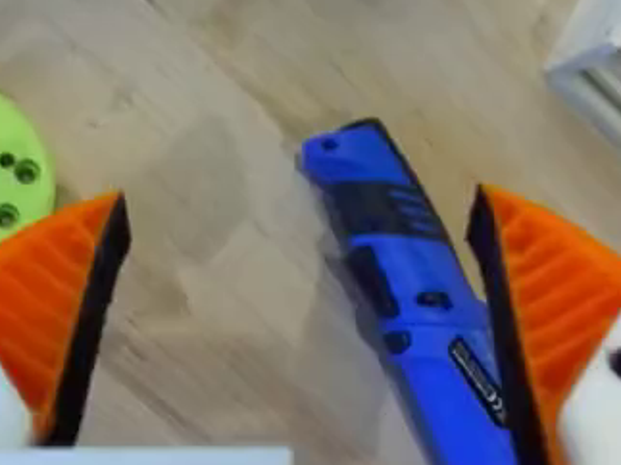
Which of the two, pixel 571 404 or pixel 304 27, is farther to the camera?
pixel 304 27

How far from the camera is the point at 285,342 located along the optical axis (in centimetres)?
33.0

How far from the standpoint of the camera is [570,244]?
0.157 m

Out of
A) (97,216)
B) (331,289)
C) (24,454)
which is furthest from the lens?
(331,289)

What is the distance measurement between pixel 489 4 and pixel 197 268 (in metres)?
0.235

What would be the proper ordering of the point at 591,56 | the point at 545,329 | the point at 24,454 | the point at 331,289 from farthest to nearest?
1. the point at 591,56
2. the point at 331,289
3. the point at 545,329
4. the point at 24,454

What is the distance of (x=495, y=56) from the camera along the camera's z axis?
405 mm

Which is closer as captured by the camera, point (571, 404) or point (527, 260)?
point (571, 404)

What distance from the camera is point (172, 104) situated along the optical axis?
1.046 ft

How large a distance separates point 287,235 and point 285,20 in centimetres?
11.0

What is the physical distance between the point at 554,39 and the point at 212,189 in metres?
0.240

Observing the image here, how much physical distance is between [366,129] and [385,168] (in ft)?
0.067

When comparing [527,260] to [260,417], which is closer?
[527,260]

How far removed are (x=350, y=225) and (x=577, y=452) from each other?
0.220 m

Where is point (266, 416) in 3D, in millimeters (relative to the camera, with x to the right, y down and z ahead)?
(-20, 82, 322)

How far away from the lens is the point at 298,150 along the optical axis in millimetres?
344

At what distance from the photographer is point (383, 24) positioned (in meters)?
0.375

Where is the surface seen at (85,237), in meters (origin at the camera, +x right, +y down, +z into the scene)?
(-0.052, 0.001, 0.161)

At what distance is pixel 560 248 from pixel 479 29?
27.8 cm

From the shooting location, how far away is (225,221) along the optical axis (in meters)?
0.324

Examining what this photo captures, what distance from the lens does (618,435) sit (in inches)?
4.32

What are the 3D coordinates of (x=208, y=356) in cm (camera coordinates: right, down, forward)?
(-4.5, 5.4, 31.4)

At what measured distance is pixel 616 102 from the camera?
16.53 inches
